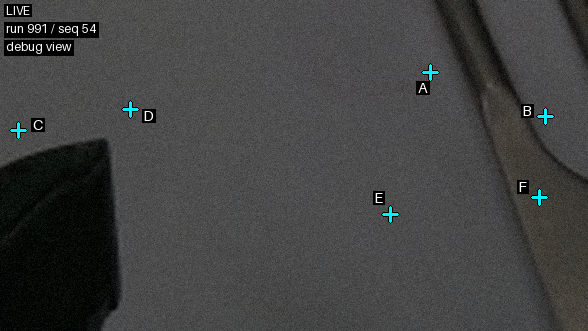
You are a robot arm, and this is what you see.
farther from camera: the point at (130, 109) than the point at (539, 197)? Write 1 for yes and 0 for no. 1
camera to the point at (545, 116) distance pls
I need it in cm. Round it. 18
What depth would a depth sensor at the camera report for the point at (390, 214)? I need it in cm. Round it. 17
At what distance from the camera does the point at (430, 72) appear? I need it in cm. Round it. 20
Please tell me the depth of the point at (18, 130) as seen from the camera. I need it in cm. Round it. 22
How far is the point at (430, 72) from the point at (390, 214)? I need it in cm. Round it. 5
